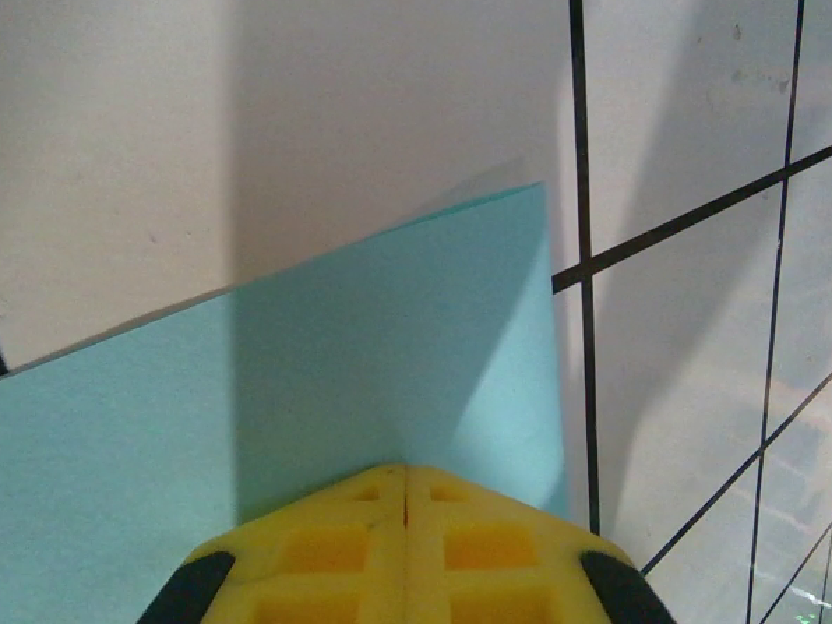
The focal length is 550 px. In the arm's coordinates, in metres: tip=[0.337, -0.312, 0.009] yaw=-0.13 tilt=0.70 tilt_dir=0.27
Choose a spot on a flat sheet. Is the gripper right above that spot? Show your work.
Flat sheet: at (296, 388)
Going straight down, the gripper lands at: (396, 492)
Error right in the image: about -0.018 m
Error up in the image: about 0.023 m
Image right, in the arm's axes = (cos(yaw), sin(yaw)) = (cos(-0.13), sin(-0.13)) = (0.992, -0.130)
Image up, in the arm's axes = (-sin(yaw), cos(yaw)) = (0.130, 0.992)
Move = error right * image right + error up * image up = -0.018 * (0.992, -0.130) + 0.023 * (0.130, 0.992) = (-0.015, 0.025) m
Goal = tip + move = (0.337, -0.312) + (-0.015, 0.025) = (0.322, -0.287) m
Distance to move = sqrt((-0.015)^2 + 0.025^2) = 0.029 m
Lined up (within 0.02 m)? 0.029 >= 0.02, so no
